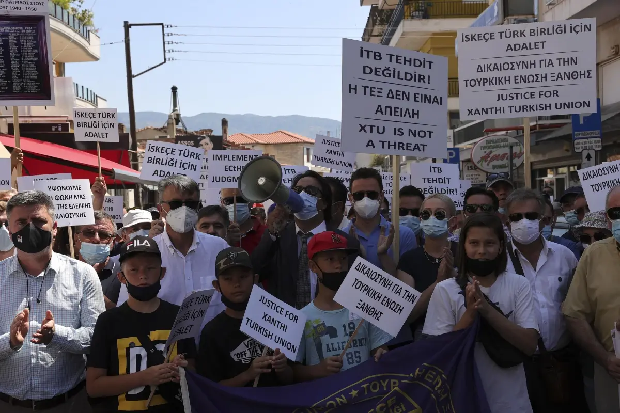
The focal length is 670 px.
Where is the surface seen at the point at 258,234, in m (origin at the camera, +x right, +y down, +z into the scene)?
(-0.50, 0.28, 6.53)

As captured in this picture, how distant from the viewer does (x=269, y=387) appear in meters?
3.63

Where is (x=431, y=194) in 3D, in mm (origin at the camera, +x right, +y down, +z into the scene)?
(964, -92, 5312)

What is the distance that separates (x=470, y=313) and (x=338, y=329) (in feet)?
2.46

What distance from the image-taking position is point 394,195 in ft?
15.3

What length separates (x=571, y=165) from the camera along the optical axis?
19.2 meters

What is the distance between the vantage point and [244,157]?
7812 millimetres

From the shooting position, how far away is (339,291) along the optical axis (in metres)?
3.57

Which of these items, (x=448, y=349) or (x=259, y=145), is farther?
(x=259, y=145)

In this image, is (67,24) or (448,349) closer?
(448,349)

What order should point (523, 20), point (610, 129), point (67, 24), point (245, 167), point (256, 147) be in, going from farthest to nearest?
point (256, 147) → point (67, 24) → point (523, 20) → point (610, 129) → point (245, 167)

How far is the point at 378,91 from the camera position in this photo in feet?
15.8

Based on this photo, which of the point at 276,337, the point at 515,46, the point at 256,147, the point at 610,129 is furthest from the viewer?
the point at 256,147

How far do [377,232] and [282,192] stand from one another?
976mm

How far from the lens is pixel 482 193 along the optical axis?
5465 millimetres

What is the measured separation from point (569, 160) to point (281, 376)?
17199 millimetres

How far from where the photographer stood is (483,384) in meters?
3.66

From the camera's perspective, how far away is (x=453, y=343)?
143 inches

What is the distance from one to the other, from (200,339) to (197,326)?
140 millimetres

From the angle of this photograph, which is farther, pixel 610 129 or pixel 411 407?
pixel 610 129

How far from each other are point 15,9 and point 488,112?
4.71 meters

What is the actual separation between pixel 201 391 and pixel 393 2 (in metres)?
38.9

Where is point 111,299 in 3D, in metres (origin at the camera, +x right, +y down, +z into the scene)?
(-1.40, 0.66, 4.71)
